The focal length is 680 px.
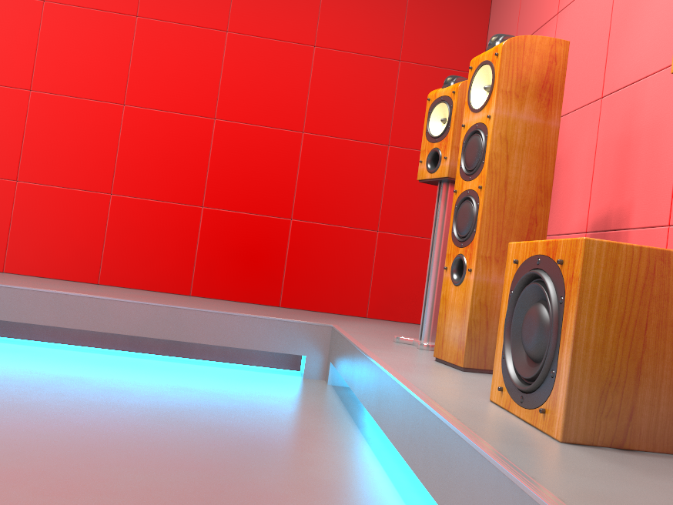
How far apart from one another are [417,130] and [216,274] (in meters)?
1.42

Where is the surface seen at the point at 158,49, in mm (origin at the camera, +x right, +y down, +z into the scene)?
(-992, -1129, 3782)

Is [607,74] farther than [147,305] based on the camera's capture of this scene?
No

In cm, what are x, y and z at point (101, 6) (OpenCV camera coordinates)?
(-130, -136, 375)

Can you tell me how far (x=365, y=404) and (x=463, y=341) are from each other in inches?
13.7

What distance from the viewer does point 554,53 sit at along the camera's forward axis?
209cm

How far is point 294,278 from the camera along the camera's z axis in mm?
3857

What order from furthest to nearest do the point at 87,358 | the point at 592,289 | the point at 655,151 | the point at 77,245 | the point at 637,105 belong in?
the point at 77,245, the point at 87,358, the point at 637,105, the point at 655,151, the point at 592,289

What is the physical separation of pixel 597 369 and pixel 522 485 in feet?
1.24

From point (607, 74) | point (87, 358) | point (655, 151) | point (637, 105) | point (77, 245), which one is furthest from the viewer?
point (77, 245)

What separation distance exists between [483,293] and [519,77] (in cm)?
66

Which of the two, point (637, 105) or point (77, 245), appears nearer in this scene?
point (637, 105)

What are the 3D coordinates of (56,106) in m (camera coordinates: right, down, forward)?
(-1.53, -0.80, 3.71)

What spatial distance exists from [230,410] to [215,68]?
225 cm

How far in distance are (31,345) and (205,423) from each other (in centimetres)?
135

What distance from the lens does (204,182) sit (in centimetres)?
380

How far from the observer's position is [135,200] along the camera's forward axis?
3757mm

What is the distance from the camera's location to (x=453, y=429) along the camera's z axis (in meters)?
1.20

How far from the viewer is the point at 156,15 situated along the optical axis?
149 inches

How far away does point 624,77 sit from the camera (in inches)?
92.7

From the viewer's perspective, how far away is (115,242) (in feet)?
12.3

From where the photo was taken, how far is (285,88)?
386cm

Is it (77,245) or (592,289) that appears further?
(77,245)
